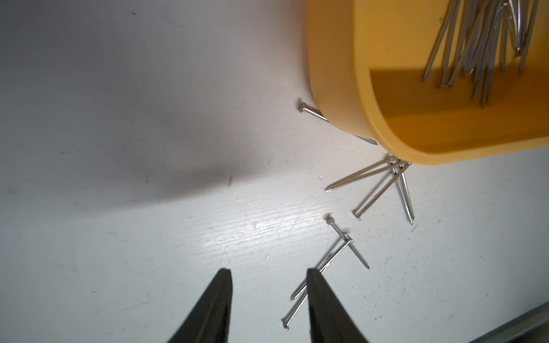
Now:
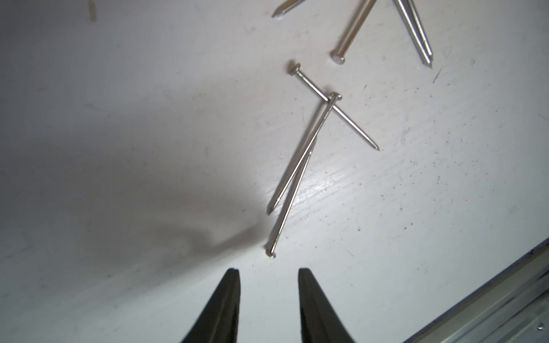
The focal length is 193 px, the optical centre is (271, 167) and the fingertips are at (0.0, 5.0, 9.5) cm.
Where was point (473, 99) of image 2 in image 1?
[436, 243]
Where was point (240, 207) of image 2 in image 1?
[274, 293]
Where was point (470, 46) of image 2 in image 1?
[439, 212]
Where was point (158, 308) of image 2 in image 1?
out of view
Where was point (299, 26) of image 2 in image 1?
[338, 195]
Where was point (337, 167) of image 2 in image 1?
[340, 275]
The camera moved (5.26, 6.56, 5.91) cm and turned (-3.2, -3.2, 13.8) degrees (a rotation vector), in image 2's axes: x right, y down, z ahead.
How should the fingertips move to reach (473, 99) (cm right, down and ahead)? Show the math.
Match in image 1: (436, 243)
Lens distortion: small, but non-square pixels can throw off triangulation
Depth ≈ 14.0 cm
Right of the camera ≈ 14.8 cm
Down from the camera ≈ -4.7 cm
From the fingertips = (right, down, depth) − fingertips = (14.8, -4.7, 14.0) − (0.0, 5.0, 9.5) = (14.8, -9.7, 4.5) cm
Would the fingertips close on that exact spot? no
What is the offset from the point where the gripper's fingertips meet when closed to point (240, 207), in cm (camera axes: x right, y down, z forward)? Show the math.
Match in image 1: (274, 293)
Lens distortion: small
Without the rotation = (274, 293) rotated by (3.2, 3.2, -13.8) degrees = (312, 274)
Disparity in x = 312 − 240 = 72 px
Pixels from centre = 312 − 271 = 41 px
Depth = (focal length × move right − pixels from centre × move ahead) / disparity = (193 × 5.26 − 41 × 5.91) / 72 = (1015.18 − 242.31) / 72 = 772.87 / 72 = 10.7 cm
Right of the camera ≈ -1.8 cm
Down from the camera ≈ 2.1 cm
From the fingertips = (right, down, depth) − fingertips = (-1.8, 2.1, 10.7) − (0.0, 5.0, 9.5) = (-1.8, -2.9, 1.2) cm
Would the fingertips close on that exact spot? no
